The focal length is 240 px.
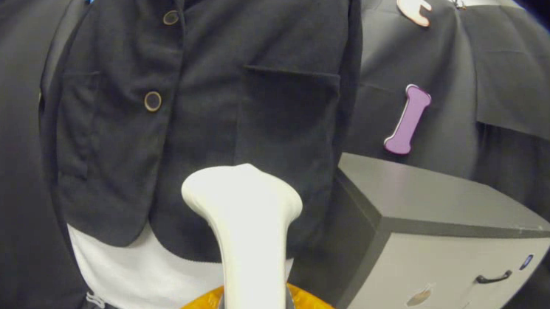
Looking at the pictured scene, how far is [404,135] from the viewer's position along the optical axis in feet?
2.57

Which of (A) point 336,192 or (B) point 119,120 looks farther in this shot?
(A) point 336,192

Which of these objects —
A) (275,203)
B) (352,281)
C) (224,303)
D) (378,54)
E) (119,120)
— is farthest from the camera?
(378,54)

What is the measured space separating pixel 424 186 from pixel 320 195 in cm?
17.7

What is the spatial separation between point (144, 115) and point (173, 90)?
0.04 m

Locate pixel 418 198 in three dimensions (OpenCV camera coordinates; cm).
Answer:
(16.9, 5.1, 23.7)

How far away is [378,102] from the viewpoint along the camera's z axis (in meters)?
0.75

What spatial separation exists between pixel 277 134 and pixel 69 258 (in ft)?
3.84

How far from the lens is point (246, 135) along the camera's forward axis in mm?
241

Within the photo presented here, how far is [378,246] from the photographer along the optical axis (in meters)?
0.18

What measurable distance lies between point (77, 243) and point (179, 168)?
0.738 ft

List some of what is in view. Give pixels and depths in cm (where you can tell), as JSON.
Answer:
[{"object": "garment steamer", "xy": [247, 269], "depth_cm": 10.6}, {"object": "white garment", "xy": [135, 276], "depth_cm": 23.9}, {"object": "jacket", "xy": [216, 92], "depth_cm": 23.4}, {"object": "dark drawer handle", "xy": [493, 278]}]

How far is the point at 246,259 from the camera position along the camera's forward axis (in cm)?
11.1

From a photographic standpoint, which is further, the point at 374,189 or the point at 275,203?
the point at 374,189

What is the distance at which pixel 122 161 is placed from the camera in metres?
0.22

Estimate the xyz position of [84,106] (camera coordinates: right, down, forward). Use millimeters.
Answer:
(-226, -81, 214)

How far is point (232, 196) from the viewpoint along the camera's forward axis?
0.464ft

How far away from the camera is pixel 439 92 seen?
0.75m
